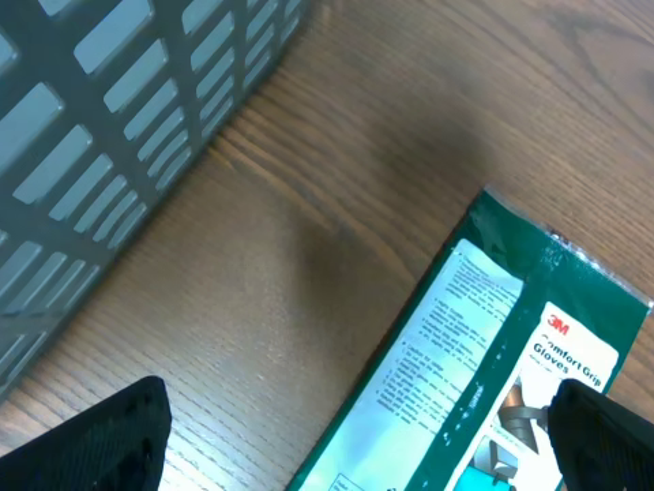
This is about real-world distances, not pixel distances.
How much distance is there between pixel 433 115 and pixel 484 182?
60 mm

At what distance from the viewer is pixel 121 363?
25.6 cm

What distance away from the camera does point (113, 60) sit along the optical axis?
127 mm

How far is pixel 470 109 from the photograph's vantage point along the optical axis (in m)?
0.316

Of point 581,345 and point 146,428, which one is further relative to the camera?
point 581,345

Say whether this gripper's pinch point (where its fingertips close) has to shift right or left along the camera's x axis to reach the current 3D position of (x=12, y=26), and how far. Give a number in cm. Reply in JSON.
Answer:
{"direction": "left", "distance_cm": 6.9}

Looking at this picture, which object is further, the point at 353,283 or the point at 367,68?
the point at 367,68

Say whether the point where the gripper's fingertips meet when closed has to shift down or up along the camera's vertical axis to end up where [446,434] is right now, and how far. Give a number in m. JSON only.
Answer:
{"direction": "down", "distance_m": 0.075}

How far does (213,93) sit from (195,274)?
0.112 meters

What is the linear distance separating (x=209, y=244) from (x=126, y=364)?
0.082 metres

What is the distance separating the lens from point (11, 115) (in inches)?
4.19

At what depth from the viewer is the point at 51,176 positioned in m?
0.134

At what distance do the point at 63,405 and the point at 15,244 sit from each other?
0.148 meters

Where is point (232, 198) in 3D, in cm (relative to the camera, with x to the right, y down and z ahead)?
(-5.9, -3.0, 28.3)

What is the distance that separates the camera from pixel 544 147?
0.316 meters

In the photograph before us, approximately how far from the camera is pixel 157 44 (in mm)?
140

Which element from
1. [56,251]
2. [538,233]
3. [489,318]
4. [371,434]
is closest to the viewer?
[56,251]

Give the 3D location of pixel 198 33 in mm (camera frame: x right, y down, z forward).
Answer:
(-45, -75, 158)

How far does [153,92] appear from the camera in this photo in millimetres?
157

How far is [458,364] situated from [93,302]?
0.709 feet

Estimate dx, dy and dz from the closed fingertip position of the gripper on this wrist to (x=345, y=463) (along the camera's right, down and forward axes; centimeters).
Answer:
(0.5, 8.6, 14.7)

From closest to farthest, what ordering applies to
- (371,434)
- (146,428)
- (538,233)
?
1. (146,428)
2. (371,434)
3. (538,233)

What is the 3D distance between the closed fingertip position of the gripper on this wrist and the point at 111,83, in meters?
0.112

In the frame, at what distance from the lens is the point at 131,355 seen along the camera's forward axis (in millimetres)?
258

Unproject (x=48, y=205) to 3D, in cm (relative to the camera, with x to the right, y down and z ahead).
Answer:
(-8.6, -1.2, 14.2)

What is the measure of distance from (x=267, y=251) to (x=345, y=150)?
86mm
